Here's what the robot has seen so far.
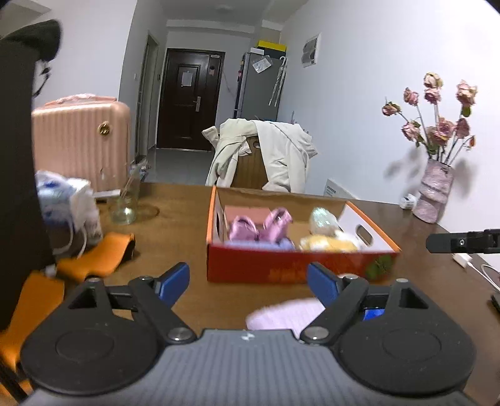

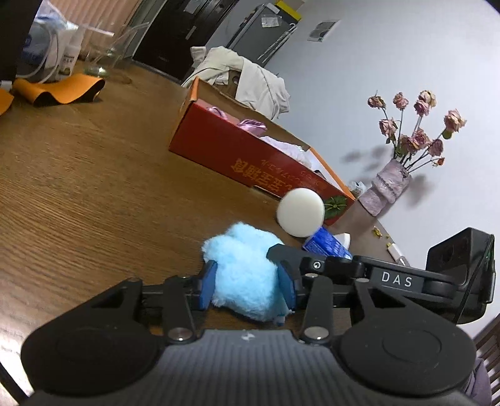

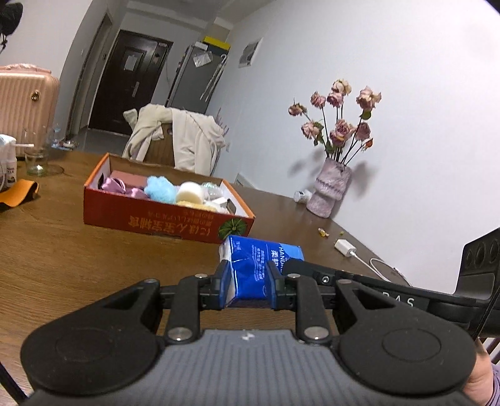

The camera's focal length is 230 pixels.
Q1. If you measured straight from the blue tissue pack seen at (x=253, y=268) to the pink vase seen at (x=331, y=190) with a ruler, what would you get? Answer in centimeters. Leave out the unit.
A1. 82.4

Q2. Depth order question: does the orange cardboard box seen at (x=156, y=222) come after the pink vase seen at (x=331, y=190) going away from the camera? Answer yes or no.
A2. no

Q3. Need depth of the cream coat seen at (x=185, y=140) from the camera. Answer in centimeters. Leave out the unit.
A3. 122.4

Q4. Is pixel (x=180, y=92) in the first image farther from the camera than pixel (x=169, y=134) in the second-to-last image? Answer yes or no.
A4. yes

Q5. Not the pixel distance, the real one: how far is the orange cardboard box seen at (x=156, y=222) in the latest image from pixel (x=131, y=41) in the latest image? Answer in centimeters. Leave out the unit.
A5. 481.3

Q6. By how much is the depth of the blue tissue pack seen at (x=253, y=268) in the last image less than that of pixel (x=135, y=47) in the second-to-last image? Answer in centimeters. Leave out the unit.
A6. 308.7

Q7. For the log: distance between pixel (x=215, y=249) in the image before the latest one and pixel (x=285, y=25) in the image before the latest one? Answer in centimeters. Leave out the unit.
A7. 324.7

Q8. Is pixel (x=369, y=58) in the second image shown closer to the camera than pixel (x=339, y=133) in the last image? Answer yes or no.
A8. no

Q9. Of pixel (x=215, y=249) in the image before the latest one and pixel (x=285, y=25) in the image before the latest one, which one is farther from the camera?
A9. pixel (x=285, y=25) in the image before the latest one

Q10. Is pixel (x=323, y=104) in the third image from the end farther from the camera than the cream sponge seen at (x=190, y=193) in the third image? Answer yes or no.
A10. yes

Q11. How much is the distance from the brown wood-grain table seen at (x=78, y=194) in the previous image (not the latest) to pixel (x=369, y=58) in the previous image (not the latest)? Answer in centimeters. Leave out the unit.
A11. 174.0

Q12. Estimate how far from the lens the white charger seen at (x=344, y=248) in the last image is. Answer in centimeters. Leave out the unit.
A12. 64.9

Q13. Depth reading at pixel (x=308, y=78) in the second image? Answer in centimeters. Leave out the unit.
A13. 175.0

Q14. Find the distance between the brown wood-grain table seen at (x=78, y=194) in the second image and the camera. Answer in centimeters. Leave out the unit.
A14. 14.7

